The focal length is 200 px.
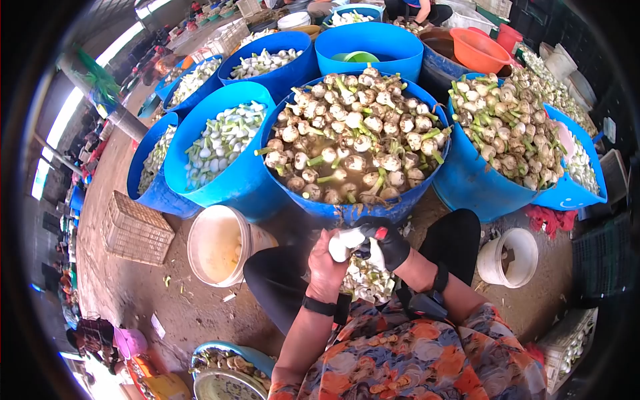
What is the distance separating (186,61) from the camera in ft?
3.299

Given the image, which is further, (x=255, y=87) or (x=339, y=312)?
(x=255, y=87)

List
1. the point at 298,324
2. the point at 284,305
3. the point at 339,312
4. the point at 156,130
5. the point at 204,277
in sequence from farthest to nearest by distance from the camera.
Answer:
the point at 156,130 → the point at 204,277 → the point at 284,305 → the point at 339,312 → the point at 298,324

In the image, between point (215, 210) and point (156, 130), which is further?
point (156, 130)

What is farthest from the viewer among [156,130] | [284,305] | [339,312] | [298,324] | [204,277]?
[156,130]

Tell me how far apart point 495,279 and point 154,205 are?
156.8 centimetres

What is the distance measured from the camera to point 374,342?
10.28 inches

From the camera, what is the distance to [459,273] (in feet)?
1.409

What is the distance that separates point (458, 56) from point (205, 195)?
1280 mm

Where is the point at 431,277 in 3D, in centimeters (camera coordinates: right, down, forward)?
(17.0, 13.1, 31.2)

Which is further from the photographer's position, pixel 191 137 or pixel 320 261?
pixel 191 137

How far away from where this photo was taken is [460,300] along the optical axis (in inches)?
10.96

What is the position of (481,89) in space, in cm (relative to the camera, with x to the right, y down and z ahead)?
(51.8, -40.0, 49.3)

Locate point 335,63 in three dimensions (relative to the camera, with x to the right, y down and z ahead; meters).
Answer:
(0.008, -0.600, 0.731)

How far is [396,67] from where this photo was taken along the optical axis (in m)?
0.679

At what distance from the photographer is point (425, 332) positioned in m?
0.255

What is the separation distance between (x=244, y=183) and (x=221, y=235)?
11.70 inches

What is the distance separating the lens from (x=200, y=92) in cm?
84.4

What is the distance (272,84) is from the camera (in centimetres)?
75.5

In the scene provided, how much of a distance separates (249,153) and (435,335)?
65.6 cm

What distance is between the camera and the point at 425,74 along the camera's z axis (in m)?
0.828

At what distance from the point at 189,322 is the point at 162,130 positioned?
3.862ft

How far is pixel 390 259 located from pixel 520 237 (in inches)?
28.11
